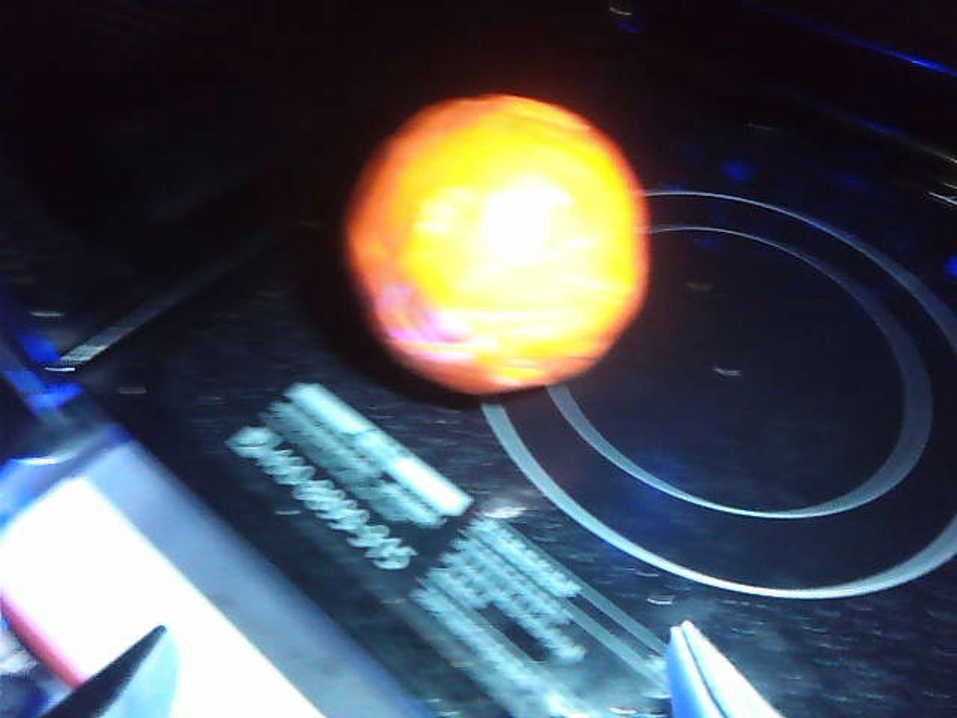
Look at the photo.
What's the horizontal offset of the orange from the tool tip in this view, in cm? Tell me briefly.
0.9 cm right.
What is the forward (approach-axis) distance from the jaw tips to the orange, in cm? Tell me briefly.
Something like 8.7 cm.
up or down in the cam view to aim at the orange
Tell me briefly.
It's up.
